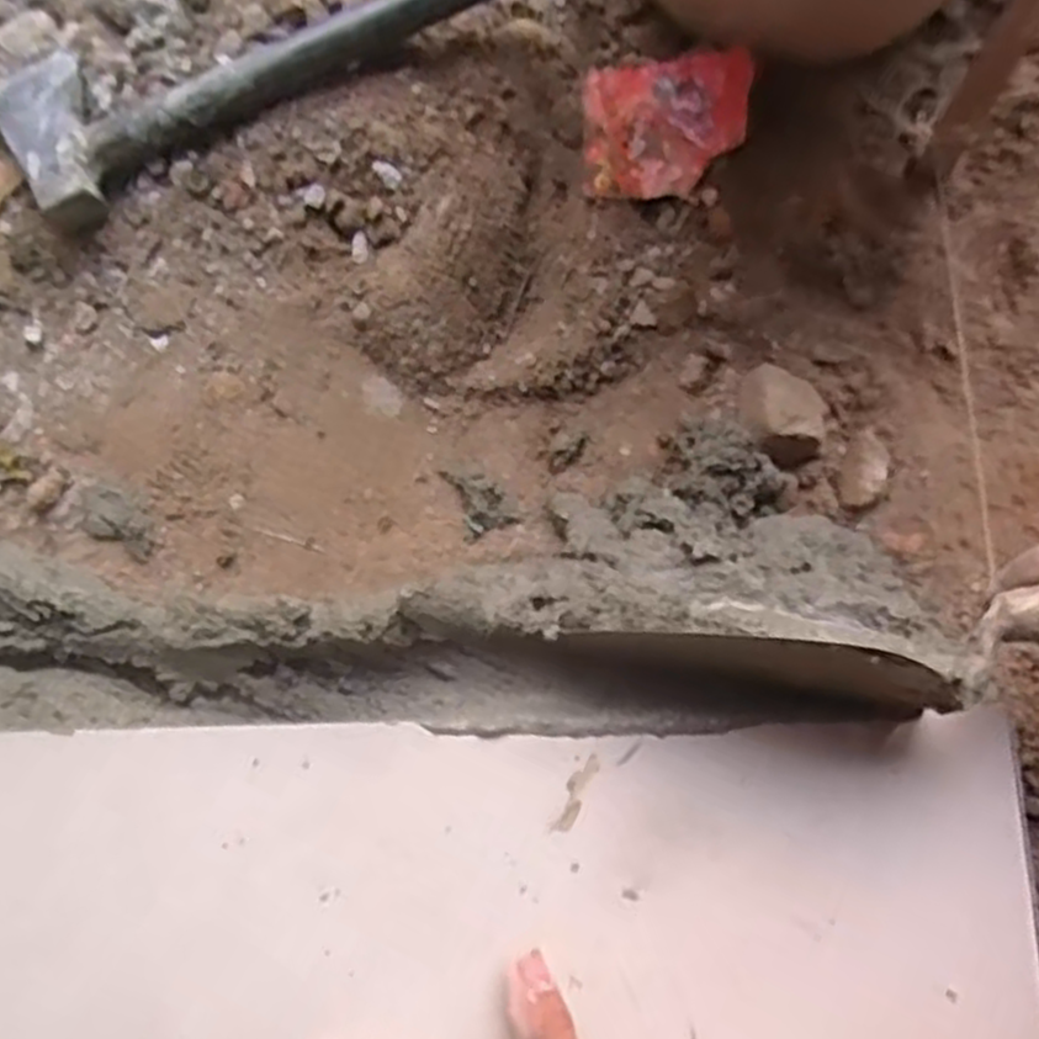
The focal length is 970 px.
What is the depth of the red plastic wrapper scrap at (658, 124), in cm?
49.6
